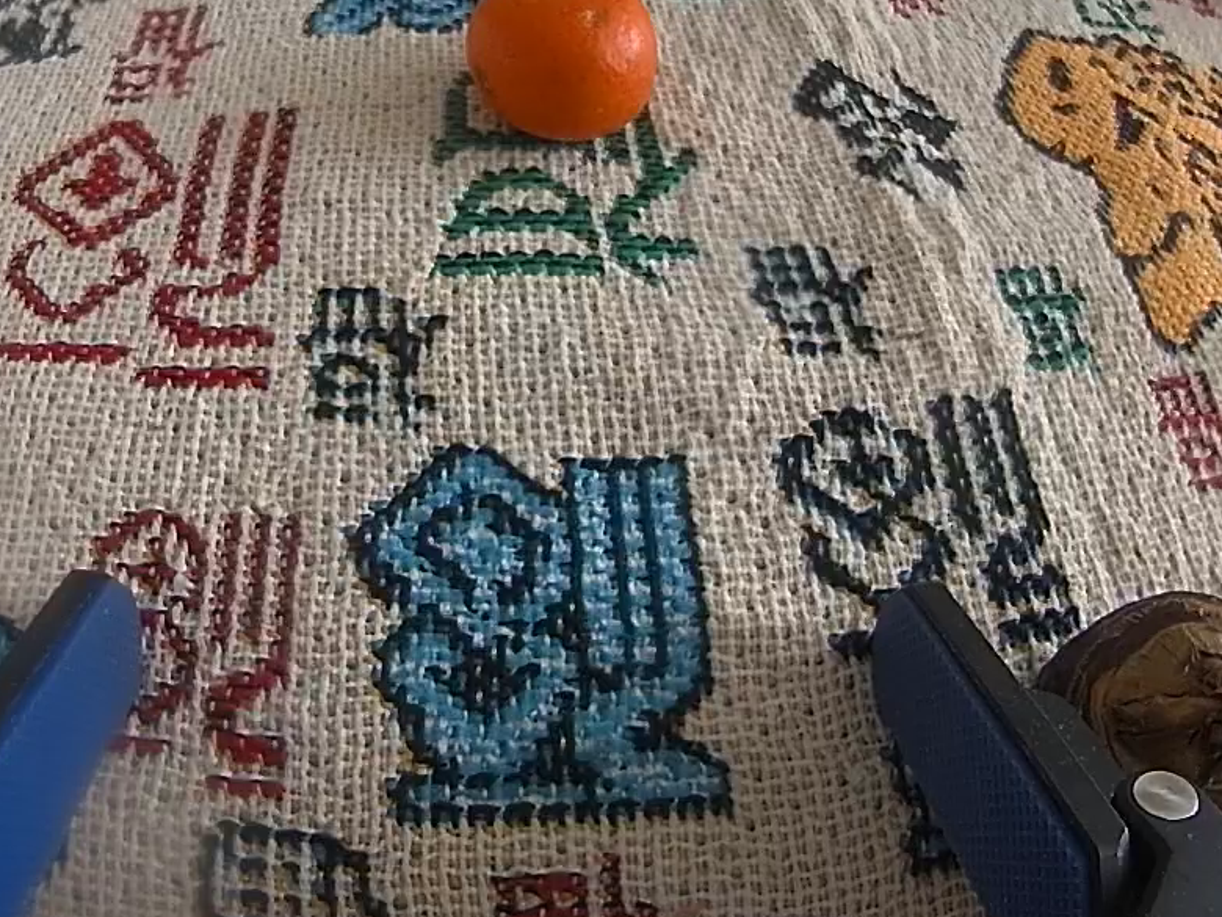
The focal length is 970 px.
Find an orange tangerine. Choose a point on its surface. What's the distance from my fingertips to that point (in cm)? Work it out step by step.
Where the fingertips would meet: at (498, 575), depth: about 13.1 cm
Orange tangerine: at (564, 50), depth: about 15.3 cm
Forward = object depth - fingertip depth = 15.3 - 13.1 = 2.2 cm
Right of the fingertips: about 1.1 cm
Down from the fingertips: about -7.9 cm
Distance = sqrt(forward^2 + right^2 + down^2) = sqrt(2.2^2 + 1.1^2 + (-7.9)^2) = 8.3 cm
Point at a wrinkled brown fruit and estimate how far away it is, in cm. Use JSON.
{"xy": [1203, 721], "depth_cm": 7.8}
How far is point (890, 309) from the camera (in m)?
0.145
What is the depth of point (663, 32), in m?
0.189
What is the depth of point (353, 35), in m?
0.186
